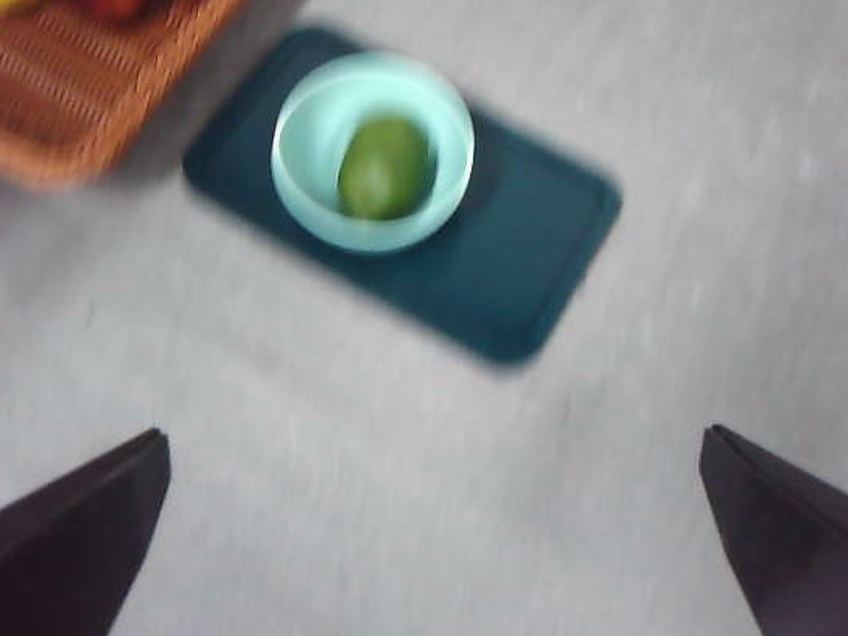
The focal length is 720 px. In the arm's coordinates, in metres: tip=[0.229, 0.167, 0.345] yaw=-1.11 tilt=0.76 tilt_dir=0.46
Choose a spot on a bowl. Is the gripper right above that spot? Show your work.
Bowl: at (308, 182)
Going straight down, the gripper lands at: (431, 535)
Gap right in the picture ≈ -0.077 m
Gap up in the picture ≈ 0.201 m
Picture right, in the arm's axes = (cos(yaw), sin(yaw)) = (cos(-1.11), sin(-1.11)) = (0.445, -0.896)
Picture up, in the arm's axes = (-sin(yaw), cos(yaw)) = (0.896, 0.445)
Move = gap right × picture right + gap up × picture up = -0.077 × (0.445, -0.896) + 0.201 × (0.896, 0.445) = (0.146, 0.158) m
Target = tip + move = (0.229, 0.167) + (0.146, 0.158) = (0.375, 0.325) m
Distance to move = √(0.146² + 0.158²) = 0.215 m
Lined up (within 0.02 m)? 0.215 ≥ 0.02, so no
